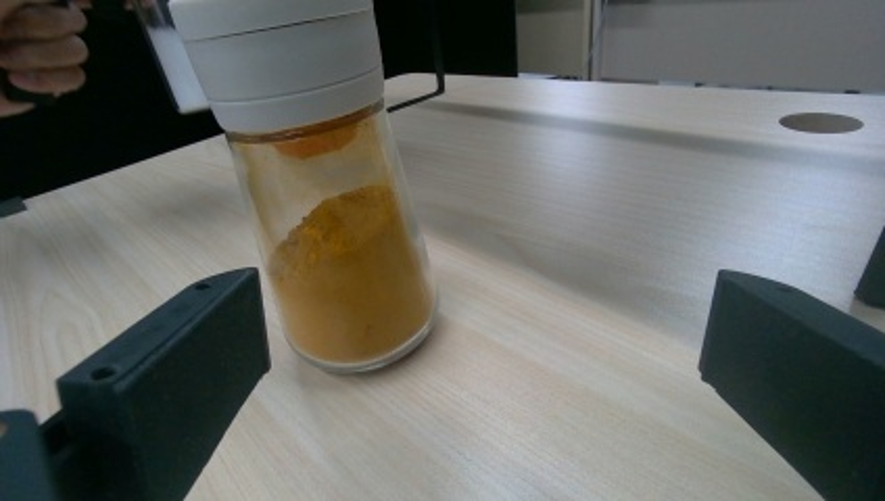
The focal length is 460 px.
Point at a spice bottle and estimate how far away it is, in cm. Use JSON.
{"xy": [284, 55], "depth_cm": 13.6}
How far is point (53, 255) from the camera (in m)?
0.347
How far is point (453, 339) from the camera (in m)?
0.217
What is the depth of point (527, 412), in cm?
17.7
